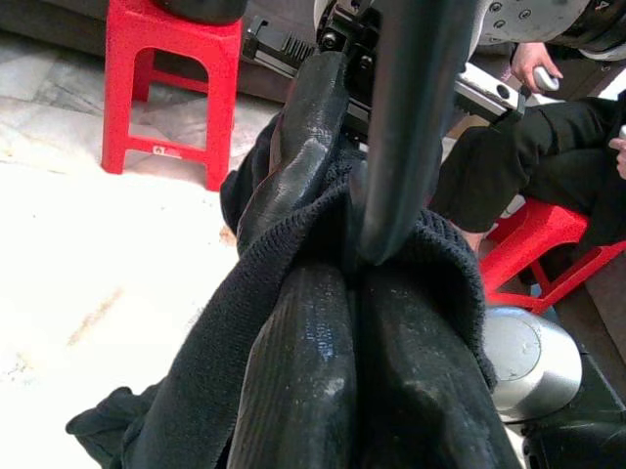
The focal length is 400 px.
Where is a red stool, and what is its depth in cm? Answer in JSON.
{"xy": [140, 28], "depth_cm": 85.0}
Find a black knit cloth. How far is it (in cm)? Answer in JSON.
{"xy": [177, 425], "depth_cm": 9.7}
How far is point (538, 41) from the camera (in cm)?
19.5
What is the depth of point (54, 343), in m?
0.784
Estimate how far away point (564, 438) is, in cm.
28.5
